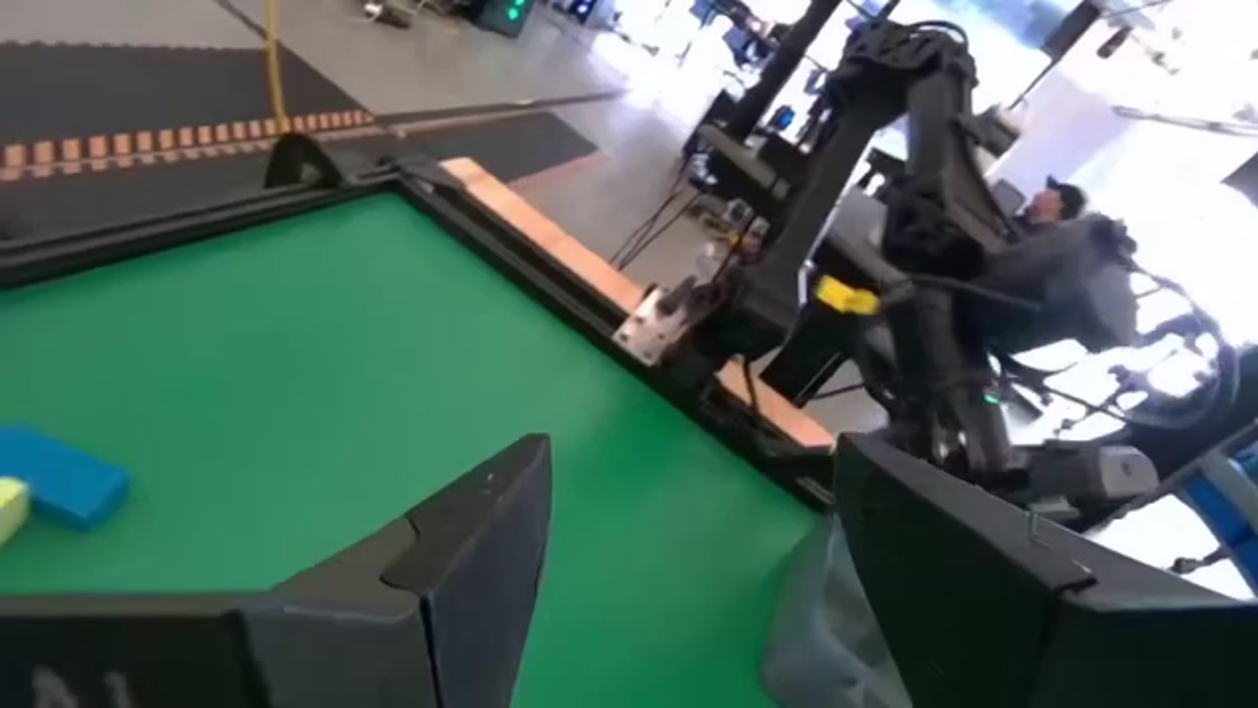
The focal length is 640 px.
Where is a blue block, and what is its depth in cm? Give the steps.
Position in the image: (57, 482)
Edge pixels: (43, 510), (69, 447)
Size in pixels = sqrt((69 - 43)^2 + (510 - 447)^2) = 68 px
True size: about 3.2 cm
Depth = focal length * true size / size in pixels = 640 * 3.2 / 68 = 30.1 cm
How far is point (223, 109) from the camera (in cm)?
209.2
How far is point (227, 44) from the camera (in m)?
2.400
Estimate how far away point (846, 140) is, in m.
0.587
